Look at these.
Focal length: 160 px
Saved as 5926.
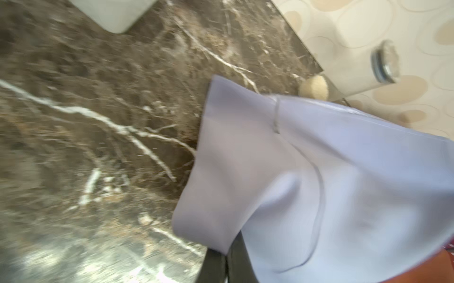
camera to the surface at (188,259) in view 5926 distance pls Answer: 22.3 cm
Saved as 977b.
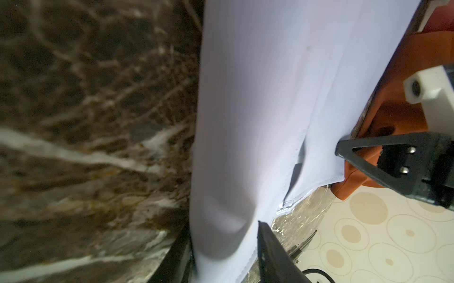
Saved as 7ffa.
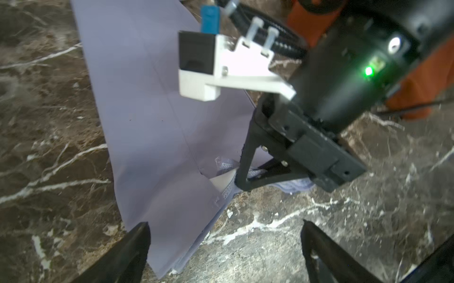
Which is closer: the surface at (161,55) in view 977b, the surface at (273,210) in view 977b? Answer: The surface at (161,55) in view 977b
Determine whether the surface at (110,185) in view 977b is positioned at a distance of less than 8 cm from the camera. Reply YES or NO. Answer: YES
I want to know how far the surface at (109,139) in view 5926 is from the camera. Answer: 19.3 cm
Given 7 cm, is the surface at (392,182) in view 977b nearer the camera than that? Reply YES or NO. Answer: NO
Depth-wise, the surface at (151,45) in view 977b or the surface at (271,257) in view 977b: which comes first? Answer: The surface at (151,45) in view 977b
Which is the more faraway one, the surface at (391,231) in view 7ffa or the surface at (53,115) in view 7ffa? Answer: The surface at (391,231) in view 7ffa
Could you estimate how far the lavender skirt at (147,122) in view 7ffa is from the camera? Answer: 23.8 cm
